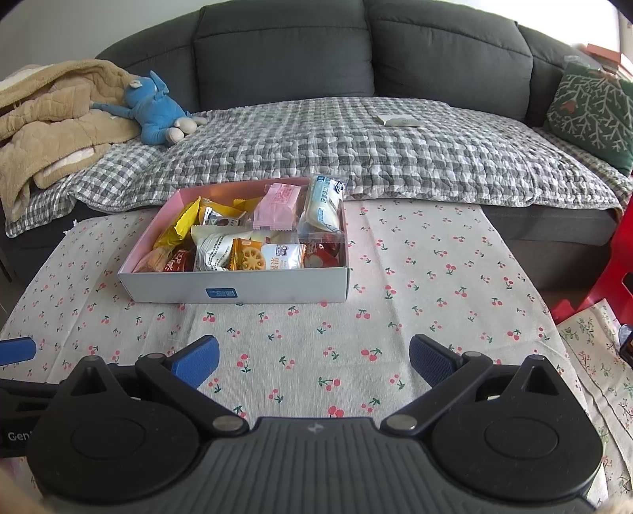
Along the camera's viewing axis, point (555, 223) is 17 inches out.
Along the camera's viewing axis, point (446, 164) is 16 inches out.
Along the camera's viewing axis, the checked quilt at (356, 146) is 17 inches out.
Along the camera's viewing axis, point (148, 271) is 11 inches out.
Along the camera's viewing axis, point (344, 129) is 19 inches out.
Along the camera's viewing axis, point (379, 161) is 16 inches out.
